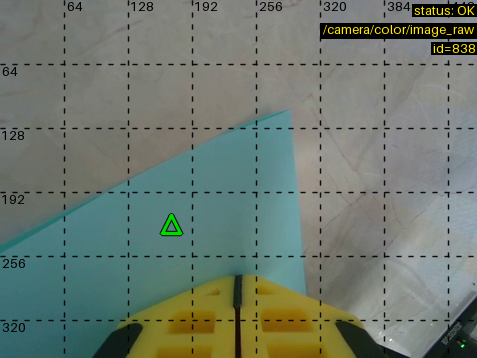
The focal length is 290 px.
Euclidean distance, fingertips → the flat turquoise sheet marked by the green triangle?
About 37 millimeters straight-line.

